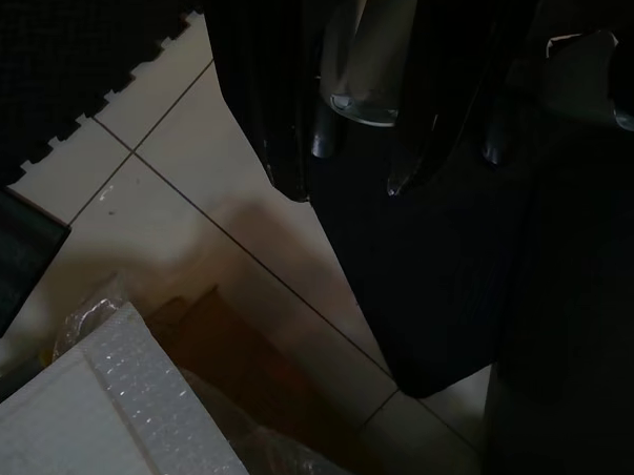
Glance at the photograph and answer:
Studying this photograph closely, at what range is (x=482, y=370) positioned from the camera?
2.431 feet

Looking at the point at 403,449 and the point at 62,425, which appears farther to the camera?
the point at 403,449

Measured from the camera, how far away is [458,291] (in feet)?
2.335

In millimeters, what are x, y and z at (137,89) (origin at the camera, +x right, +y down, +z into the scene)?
(-271, -223, 626)

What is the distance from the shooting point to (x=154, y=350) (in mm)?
304

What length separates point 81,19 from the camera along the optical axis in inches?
20.19

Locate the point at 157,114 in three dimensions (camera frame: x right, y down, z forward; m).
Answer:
(-0.244, -0.188, 0.633)

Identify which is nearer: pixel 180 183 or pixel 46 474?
pixel 46 474

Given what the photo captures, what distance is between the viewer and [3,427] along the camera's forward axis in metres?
0.292

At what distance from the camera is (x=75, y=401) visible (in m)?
0.296

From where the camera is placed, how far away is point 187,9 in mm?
605

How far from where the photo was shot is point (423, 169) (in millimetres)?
89

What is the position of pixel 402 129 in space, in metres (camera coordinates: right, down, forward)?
(0.017, -0.022, 0.084)

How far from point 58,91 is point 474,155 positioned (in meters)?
0.619

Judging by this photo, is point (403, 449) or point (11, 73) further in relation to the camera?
point (403, 449)

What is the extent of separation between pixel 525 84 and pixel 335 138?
0.999 feet

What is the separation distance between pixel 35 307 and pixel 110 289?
0.403m

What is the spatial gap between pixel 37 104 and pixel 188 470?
0.522 m

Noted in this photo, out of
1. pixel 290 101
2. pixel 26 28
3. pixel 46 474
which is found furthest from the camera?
pixel 26 28

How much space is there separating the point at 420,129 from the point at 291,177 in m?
0.030

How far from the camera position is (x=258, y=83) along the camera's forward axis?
0.068 m

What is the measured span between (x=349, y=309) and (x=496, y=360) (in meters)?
0.285

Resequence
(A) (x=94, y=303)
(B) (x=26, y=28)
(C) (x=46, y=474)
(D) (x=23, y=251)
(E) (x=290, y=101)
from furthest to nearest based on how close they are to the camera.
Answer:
1. (D) (x=23, y=251)
2. (B) (x=26, y=28)
3. (A) (x=94, y=303)
4. (C) (x=46, y=474)
5. (E) (x=290, y=101)
